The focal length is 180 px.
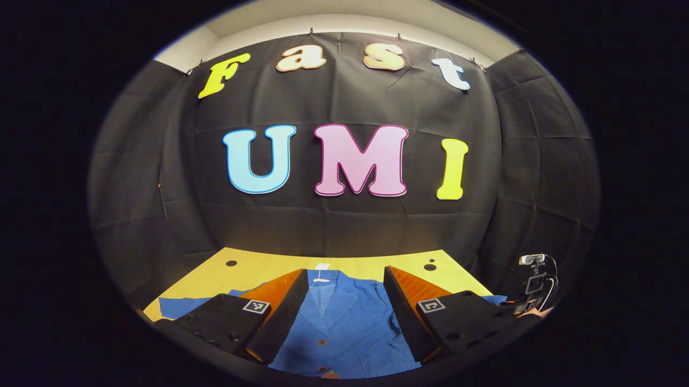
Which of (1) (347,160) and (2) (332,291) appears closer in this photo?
(2) (332,291)

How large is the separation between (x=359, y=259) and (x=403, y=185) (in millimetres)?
409

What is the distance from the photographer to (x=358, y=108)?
59.6cm

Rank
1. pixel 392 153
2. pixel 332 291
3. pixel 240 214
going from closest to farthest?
pixel 332 291
pixel 392 153
pixel 240 214

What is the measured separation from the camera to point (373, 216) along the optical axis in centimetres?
68.9

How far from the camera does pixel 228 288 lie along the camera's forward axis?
1.412ft

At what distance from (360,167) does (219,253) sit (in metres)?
0.84

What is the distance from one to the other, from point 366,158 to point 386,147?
0.294 feet

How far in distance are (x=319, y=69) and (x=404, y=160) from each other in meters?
0.60

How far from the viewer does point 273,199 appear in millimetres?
690

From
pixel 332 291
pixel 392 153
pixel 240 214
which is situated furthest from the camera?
pixel 240 214

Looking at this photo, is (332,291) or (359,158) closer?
(332,291)

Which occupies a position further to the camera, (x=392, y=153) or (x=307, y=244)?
(x=307, y=244)

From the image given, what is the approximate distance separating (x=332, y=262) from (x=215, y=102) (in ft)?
3.47

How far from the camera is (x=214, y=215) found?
710 mm

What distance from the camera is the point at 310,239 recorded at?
73.3cm

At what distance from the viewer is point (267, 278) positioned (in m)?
0.54

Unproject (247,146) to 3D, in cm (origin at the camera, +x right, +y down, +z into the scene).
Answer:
(-41.3, -25.0, 62.7)

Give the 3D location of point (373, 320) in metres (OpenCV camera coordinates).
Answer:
(0.080, 0.376, 0.347)

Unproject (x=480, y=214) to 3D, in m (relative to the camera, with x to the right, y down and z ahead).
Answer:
(0.694, 0.095, 0.670)

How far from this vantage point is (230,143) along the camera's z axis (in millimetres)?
614

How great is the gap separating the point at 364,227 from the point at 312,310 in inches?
16.87

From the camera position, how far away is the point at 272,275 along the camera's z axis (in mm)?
569
